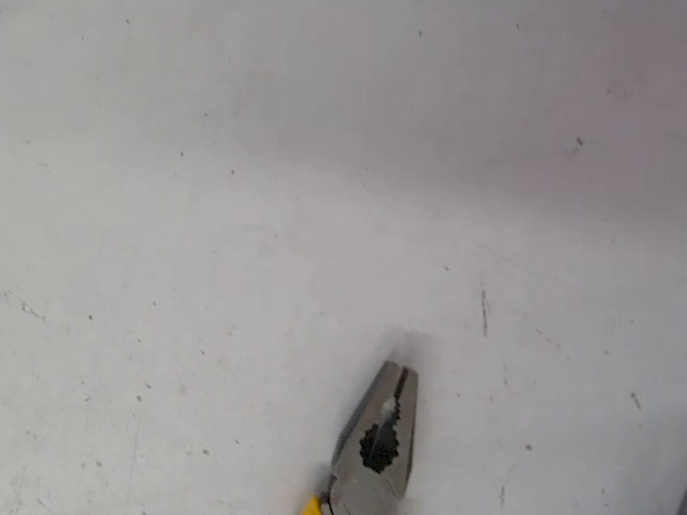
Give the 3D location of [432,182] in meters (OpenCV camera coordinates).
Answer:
(0.027, -0.024, 0.244)

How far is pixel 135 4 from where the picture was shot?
0.242 meters

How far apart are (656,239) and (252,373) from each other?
0.139 m

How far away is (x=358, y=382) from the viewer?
23.8 cm

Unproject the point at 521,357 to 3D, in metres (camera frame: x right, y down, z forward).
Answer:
(0.056, 0.033, 0.242)

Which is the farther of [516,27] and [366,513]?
[516,27]

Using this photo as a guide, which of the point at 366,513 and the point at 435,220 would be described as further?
the point at 435,220

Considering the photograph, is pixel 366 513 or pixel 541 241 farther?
pixel 541 241

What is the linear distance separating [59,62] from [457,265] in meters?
0.167

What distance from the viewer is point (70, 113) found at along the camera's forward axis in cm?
23.8

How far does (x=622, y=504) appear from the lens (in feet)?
0.791

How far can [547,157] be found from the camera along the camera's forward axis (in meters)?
0.247

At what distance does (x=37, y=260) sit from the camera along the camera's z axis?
23.3cm

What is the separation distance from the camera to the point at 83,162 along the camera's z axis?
0.777ft

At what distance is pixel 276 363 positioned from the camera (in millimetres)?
237

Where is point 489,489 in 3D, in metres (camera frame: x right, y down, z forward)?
(0.047, 0.076, 0.239)

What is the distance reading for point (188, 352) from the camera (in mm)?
235

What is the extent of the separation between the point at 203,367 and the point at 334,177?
81mm

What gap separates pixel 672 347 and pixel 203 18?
19.2 centimetres

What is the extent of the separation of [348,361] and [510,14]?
0.407ft

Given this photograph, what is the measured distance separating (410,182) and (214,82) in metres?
0.080
